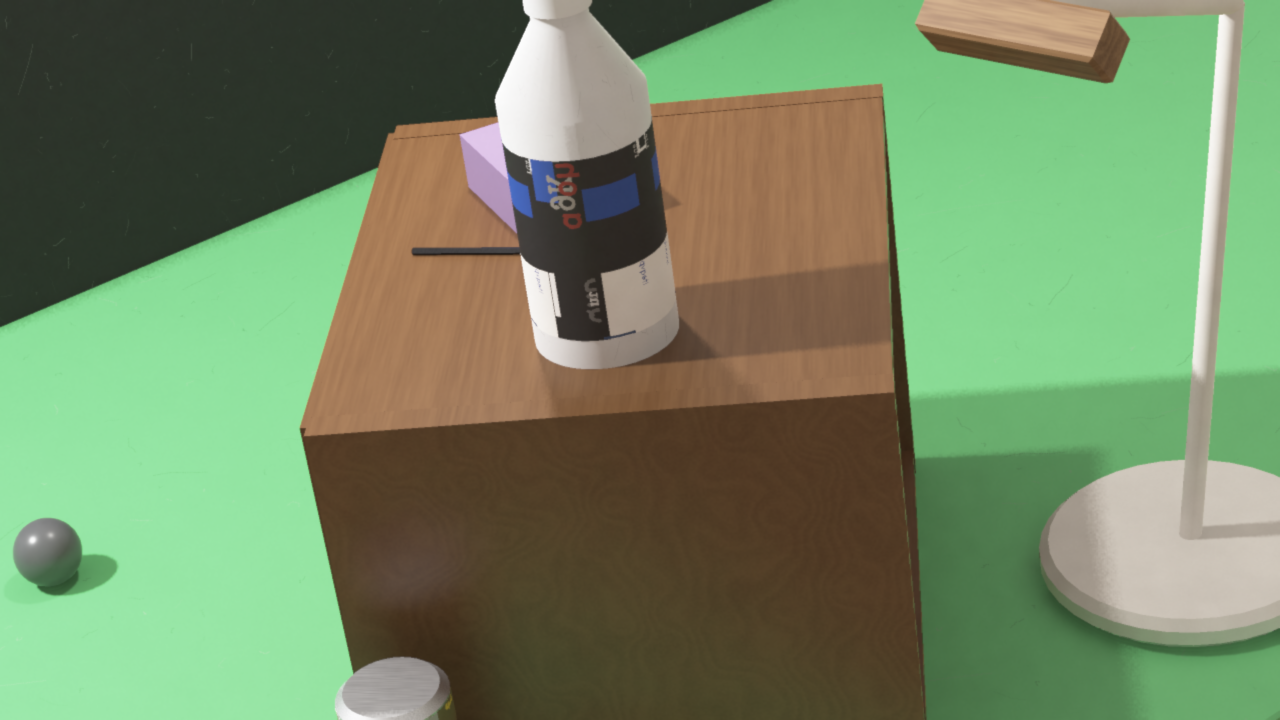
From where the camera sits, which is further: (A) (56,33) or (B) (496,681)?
(A) (56,33)

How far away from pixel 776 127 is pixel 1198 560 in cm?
31.9

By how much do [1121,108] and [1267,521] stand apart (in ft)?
1.803

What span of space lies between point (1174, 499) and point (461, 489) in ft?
1.479

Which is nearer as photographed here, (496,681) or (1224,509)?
(496,681)

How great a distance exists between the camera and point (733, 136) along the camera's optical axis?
4.823ft

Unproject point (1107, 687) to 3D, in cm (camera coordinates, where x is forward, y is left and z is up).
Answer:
(142.0, -23.8, -16.6)

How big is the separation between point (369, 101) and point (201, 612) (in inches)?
21.75

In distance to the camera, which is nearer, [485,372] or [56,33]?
[485,372]

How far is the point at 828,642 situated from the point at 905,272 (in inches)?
21.66

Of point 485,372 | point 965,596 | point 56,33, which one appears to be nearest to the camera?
point 485,372

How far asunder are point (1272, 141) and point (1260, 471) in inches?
17.11

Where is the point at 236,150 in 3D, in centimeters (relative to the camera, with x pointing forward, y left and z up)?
(196.6, 28.4, 14.7)

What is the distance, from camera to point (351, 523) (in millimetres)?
1284

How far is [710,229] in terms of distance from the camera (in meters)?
1.384

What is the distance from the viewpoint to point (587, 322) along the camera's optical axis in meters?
1.268

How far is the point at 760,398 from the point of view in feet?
4.069

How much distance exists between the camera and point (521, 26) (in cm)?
207.7

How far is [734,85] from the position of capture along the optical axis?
2.089 metres

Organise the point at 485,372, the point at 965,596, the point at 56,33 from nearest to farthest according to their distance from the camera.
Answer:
the point at 485,372 → the point at 965,596 → the point at 56,33

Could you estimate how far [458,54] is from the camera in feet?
6.730

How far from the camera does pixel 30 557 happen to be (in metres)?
1.597

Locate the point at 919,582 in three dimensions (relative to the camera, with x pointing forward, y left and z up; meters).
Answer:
(1.495, -0.150, -0.119)
